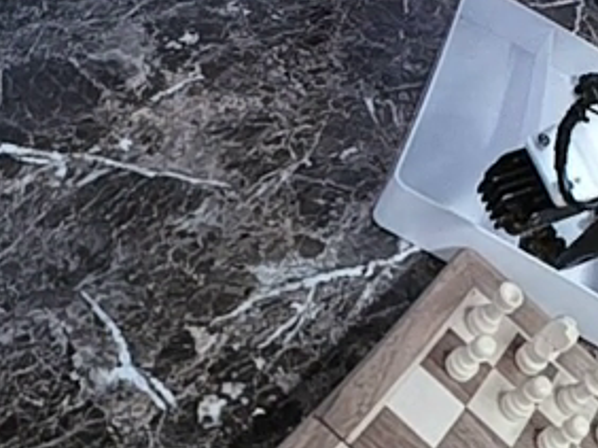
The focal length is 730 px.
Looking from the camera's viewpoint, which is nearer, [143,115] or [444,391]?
[444,391]

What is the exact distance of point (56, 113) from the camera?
39.8cm

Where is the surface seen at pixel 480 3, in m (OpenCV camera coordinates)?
(0.153, -0.178, 0.570)

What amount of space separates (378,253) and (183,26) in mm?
204

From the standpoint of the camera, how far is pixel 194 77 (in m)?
0.448

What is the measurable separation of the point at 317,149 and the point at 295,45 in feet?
0.322

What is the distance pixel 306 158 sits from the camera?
1.427 ft

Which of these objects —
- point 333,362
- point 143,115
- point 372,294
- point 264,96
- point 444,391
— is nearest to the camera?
point 444,391

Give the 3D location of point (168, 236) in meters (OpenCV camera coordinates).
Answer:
(-0.067, 0.007, 0.372)

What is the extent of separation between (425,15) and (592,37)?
0.195 meters

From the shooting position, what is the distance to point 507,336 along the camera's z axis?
36.9 centimetres

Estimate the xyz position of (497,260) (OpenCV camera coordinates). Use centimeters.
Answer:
(11.1, 2.0, 39.9)

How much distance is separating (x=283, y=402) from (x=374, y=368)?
0.149ft

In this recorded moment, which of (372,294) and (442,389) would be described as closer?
(442,389)

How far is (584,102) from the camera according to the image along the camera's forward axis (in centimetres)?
34.2

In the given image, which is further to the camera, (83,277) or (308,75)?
(308,75)

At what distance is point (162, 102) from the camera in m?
0.427

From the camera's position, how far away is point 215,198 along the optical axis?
15.58 inches

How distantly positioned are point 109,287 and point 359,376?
12.7 centimetres

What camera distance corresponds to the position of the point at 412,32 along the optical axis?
553 mm

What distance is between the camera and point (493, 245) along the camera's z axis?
15.51 inches

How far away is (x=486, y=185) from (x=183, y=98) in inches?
7.58

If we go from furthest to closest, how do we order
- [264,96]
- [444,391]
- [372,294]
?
[264,96]
[372,294]
[444,391]
